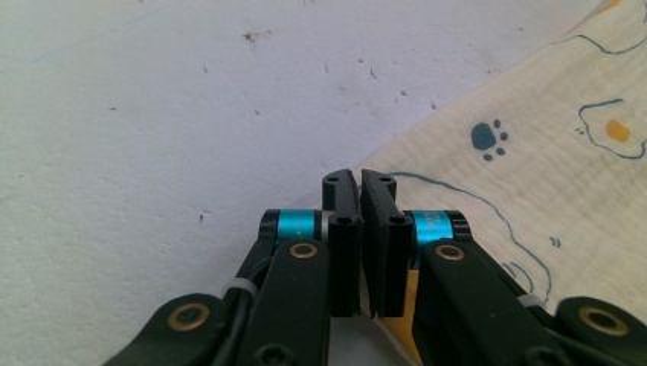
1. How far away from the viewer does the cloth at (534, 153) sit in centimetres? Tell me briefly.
The range from the camera to the cloth at (534, 153) is 13.7 centimeters.
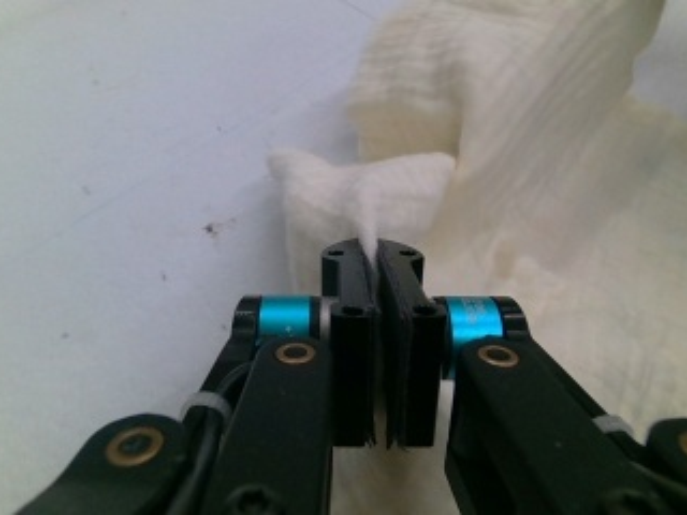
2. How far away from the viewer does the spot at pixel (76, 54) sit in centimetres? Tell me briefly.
The range from the camera to the spot at pixel (76, 54) is 23.8 centimeters.
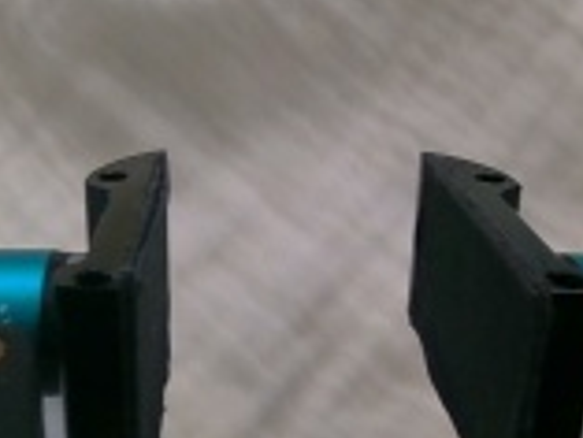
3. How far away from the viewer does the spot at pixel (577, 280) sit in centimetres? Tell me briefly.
The range from the camera to the spot at pixel (577, 280) is 7.8 centimeters.
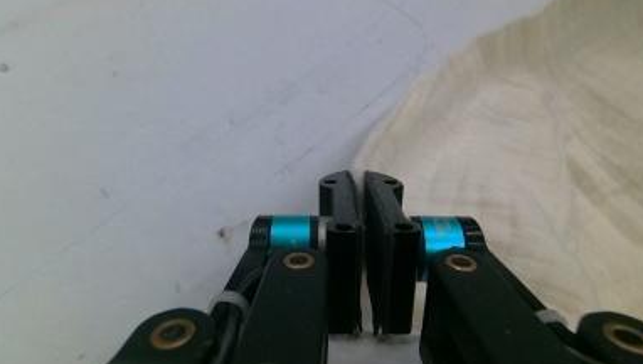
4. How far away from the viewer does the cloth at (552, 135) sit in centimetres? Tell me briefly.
The range from the camera to the cloth at (552, 135) is 18.2 centimeters.
